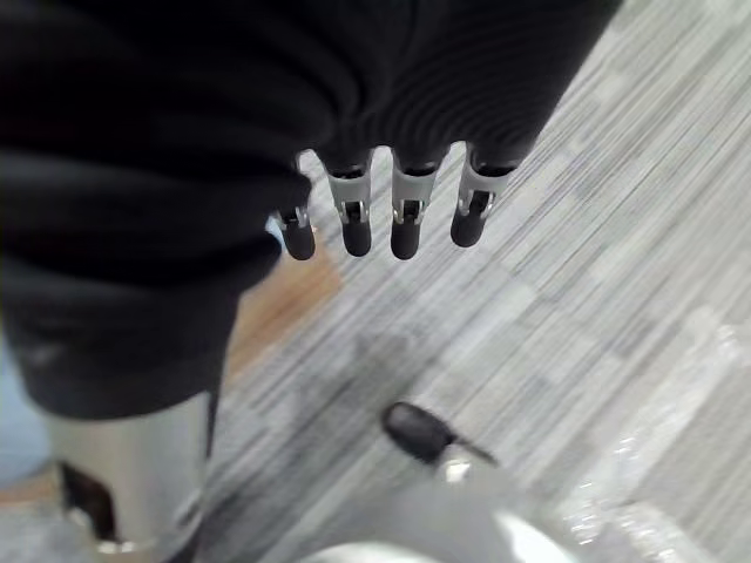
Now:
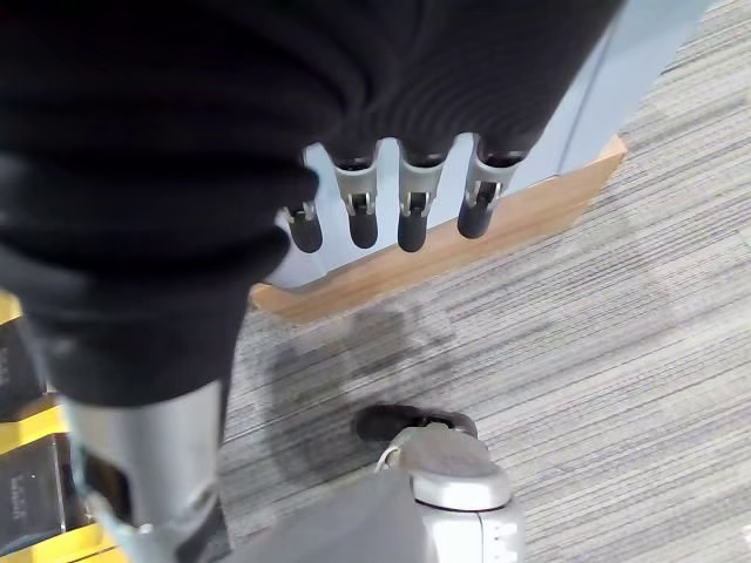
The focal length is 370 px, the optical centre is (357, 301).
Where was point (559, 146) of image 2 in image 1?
hidden
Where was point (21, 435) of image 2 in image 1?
out of view
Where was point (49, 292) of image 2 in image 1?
on the gripper
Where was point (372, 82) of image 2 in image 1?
on the gripper
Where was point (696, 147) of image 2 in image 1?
hidden
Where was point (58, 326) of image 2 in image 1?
on the gripper
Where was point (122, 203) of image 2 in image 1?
on the gripper
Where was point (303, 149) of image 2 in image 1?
on the gripper
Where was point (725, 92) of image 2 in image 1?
hidden
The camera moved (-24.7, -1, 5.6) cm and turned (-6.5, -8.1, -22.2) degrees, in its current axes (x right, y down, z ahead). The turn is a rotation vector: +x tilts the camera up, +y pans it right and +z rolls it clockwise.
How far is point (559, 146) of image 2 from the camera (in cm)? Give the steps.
In image 1: hidden, so can't triangulate
Estimated depth ≈ 36.2 cm
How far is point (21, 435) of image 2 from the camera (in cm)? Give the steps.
In image 1: out of view, so can't triangulate
Estimated depth ≈ 41.6 cm
